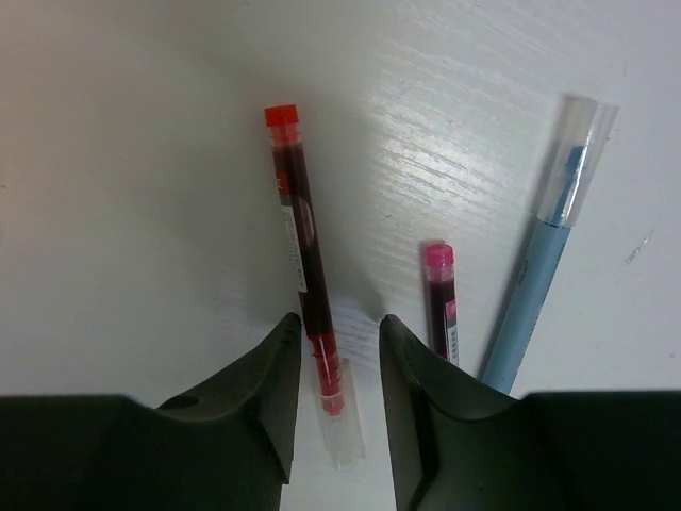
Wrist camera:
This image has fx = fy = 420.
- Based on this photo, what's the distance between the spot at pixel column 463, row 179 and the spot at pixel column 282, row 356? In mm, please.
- 77 millimetres.
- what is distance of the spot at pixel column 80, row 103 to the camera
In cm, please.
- 11.3 centimetres.
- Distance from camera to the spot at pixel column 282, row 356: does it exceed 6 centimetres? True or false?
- True.
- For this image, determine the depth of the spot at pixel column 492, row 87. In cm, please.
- 12.1 centimetres.
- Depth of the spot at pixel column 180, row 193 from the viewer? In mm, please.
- 124 millimetres.
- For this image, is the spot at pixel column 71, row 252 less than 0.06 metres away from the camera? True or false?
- False.
